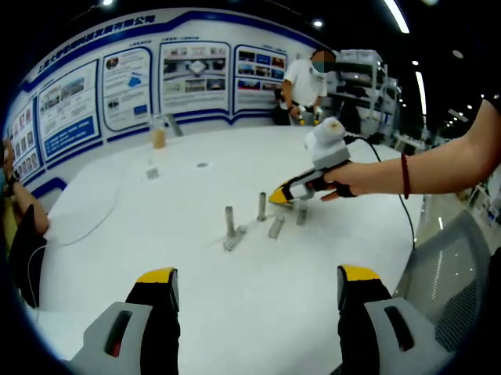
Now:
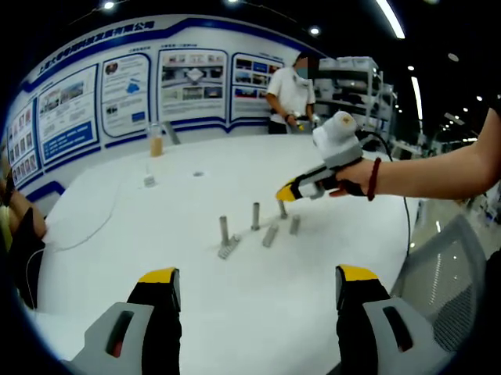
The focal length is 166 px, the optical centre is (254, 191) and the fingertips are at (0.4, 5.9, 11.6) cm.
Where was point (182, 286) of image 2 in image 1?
[182, 284]
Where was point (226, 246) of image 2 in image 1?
[232, 238]
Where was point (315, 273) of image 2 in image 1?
[320, 266]
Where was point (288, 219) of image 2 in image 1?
[294, 209]
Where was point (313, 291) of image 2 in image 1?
[316, 287]
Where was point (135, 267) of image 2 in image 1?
[137, 263]
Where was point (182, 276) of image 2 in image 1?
[181, 275]
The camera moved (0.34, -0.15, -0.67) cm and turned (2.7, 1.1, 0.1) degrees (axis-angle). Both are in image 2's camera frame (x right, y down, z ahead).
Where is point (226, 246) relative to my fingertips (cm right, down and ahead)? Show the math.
Same point in image 1: (232, 238)
Lens distortion: small
Corrected for the turn = (232, 238) rotated by (-2.7, -1.1, -0.1) degrees = (228, 247)
Parallax in x = 228 - 226 = 2 px, too small to triangulate
Depth ≈ 27.8 cm
Right of the camera ≈ -5.0 cm
Down from the camera ≈ 9.7 cm
From the fingertips = (right, down, depth) - fingertips = (-5.0, 9.7, 27.8) - (0.4, 5.9, 11.6) = (-5.4, 3.8, 16.2) cm
Would closing now pinch that exact spot? no
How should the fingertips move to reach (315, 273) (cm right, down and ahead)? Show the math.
Same point in image 1: (320, 266)
Lens distortion: too large to triangulate
Depth ≈ 23.0 cm
Right of the camera ≈ 9.6 cm
Down from the camera ≈ 13.0 cm
From the fingertips = (right, down, depth) - fingertips = (9.6, 13.0, 23.0) - (0.4, 5.9, 11.6) = (9.2, 7.1, 11.4) cm
Would closing now pinch that exact spot? no
